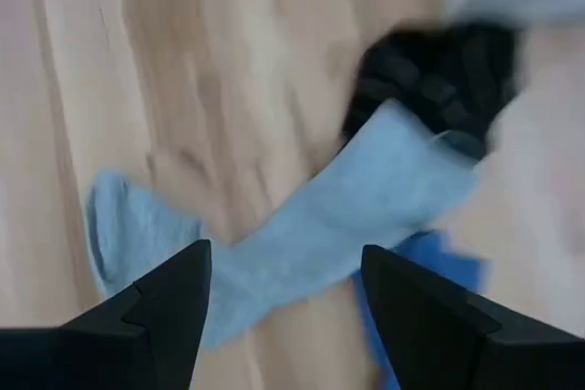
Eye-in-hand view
Depth-wise, along the approach, the black sock fabric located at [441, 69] lies in front of the fingers by 7.1 inches.
In image space, the end effector points at the black sock fabric after moving up.
Measured against the claw, the black sock fabric lies right.
